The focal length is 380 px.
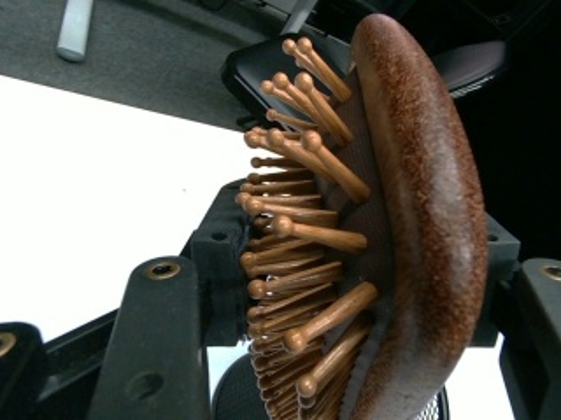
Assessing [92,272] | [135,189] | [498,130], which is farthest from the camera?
[498,130]

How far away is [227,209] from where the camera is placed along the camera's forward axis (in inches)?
3.83

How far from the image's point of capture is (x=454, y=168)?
5.9 cm

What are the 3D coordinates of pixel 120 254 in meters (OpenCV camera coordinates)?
(-0.100, 0.028, 0.248)

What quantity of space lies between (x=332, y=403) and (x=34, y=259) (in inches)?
8.12

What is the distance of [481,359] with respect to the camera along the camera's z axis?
36.4 centimetres

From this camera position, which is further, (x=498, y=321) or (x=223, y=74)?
(x=223, y=74)

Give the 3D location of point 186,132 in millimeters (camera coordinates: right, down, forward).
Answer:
(-87, -73, 364)

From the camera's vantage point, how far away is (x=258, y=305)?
8.3cm

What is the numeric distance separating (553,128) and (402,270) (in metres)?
1.242

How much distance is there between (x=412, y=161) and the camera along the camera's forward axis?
0.061m

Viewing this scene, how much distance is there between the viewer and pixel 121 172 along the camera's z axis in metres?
0.282

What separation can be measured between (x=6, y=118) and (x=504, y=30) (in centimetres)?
121.9

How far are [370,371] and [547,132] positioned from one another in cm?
124.4

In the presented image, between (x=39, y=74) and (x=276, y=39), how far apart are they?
708 millimetres

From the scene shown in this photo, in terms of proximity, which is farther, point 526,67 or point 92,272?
point 526,67

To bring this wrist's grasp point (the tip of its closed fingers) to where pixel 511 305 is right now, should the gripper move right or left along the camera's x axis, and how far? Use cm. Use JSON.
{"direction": "right", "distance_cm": 2.9}

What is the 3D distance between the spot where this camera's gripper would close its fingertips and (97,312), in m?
0.175

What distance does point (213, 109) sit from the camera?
1.435m

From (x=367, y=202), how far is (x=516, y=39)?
125.5 centimetres

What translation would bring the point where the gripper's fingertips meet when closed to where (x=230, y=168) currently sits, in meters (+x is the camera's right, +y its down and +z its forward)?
(-0.066, -0.041, 0.255)

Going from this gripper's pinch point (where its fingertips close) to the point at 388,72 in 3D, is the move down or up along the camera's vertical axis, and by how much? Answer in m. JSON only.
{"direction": "up", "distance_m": 0.028}

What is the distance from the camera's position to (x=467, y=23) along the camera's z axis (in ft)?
3.497

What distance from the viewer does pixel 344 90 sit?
0.084 metres

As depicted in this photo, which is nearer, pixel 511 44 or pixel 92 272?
pixel 92 272

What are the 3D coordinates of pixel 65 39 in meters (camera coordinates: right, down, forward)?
(-0.650, -0.521, 1.209)

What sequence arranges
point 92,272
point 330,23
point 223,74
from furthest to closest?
point 330,23, point 223,74, point 92,272
